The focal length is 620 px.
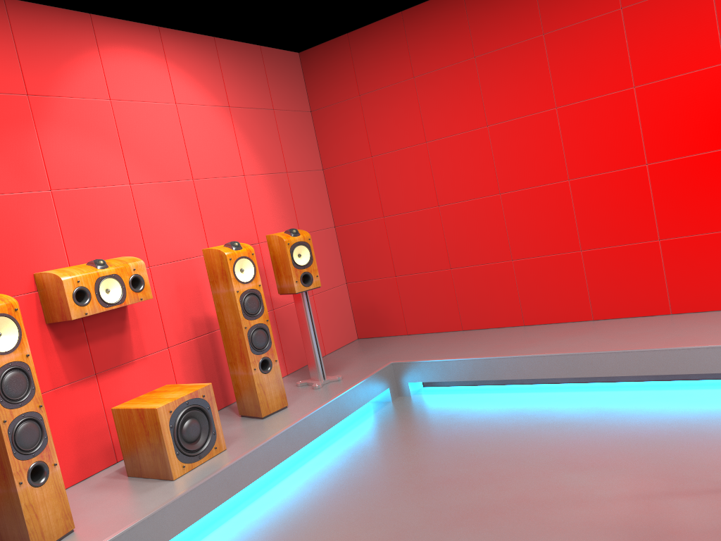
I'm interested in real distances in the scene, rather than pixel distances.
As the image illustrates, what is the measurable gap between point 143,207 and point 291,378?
1.61m

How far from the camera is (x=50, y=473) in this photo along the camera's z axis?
2.54m

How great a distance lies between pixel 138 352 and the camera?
11.8 ft

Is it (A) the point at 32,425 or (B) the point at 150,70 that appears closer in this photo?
(A) the point at 32,425

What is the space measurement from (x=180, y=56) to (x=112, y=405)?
2.28 m

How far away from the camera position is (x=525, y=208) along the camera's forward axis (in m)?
4.50

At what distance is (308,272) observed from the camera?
409cm

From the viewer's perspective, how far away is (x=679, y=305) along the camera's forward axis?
4.09 m

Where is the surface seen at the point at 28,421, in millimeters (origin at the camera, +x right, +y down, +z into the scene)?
(-1321, 601, 2484)

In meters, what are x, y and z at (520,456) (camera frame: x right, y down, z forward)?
(0.78, 0.90, 3.03)

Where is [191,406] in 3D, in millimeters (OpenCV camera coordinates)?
(-834, 671, 3077)

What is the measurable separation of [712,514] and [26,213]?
3.29 metres

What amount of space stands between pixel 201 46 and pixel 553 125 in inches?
98.0

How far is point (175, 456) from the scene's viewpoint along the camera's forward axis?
9.75 feet

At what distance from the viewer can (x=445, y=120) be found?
185 inches

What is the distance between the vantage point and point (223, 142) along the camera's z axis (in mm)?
4385

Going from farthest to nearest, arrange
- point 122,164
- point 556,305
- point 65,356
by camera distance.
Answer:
point 556,305, point 122,164, point 65,356

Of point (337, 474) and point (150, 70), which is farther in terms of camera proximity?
point (150, 70)

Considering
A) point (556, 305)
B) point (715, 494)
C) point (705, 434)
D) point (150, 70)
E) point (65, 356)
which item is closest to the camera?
point (715, 494)

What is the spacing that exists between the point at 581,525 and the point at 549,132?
2.80 m

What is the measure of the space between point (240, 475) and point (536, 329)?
2.41 m

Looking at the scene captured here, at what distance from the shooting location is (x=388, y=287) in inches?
206

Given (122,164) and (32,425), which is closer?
(32,425)
